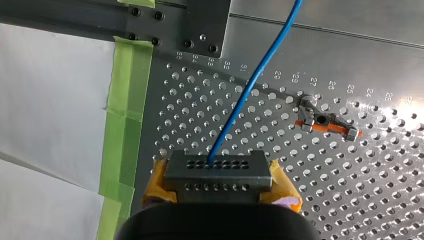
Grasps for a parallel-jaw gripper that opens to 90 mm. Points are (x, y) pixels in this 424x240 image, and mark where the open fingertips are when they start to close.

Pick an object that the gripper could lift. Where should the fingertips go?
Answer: [[316, 142], [326, 99]]

